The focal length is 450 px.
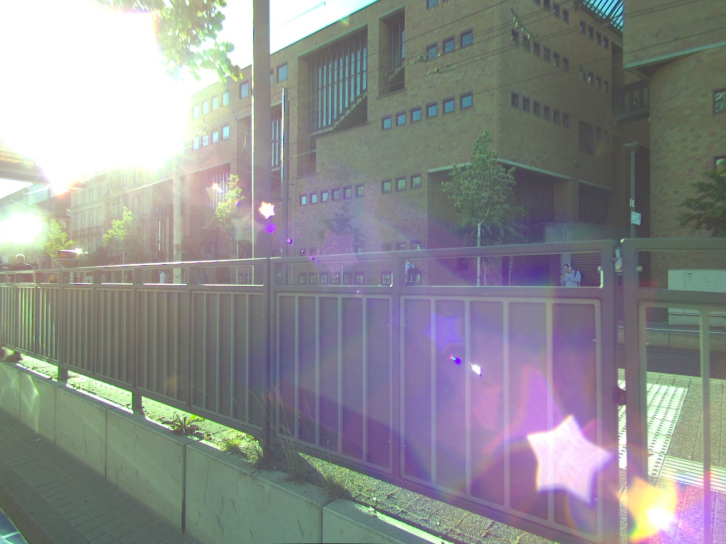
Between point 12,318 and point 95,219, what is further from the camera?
point 95,219

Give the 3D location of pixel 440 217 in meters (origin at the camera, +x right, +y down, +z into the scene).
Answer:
(5.24, -3.63, 31.42)

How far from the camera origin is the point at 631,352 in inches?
356

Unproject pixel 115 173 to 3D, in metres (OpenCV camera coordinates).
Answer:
(-33.12, -12.77, 58.33)

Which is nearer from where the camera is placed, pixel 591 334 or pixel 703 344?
pixel 703 344

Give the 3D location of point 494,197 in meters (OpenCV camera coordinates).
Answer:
(4.09, -2.28, 14.49)

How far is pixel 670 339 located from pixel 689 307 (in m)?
2.79

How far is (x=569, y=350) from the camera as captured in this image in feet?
29.5

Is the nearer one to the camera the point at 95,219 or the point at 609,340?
the point at 609,340

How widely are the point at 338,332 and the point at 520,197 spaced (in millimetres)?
22820

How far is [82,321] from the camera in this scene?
3.57 m

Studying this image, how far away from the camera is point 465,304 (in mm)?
15294

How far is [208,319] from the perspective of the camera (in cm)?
1614

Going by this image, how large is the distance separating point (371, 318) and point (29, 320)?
10295mm

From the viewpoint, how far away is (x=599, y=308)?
13.0 metres

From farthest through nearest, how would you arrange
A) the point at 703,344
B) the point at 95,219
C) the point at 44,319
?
the point at 95,219, the point at 703,344, the point at 44,319

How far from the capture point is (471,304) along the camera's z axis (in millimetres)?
15226

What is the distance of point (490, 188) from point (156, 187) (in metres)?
49.3

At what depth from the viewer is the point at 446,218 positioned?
1266 inches

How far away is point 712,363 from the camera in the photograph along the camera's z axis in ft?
25.4

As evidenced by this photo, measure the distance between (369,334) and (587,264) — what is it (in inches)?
1007

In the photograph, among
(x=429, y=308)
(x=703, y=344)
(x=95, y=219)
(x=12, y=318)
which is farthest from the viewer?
(x=95, y=219)

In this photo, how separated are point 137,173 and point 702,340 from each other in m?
59.5
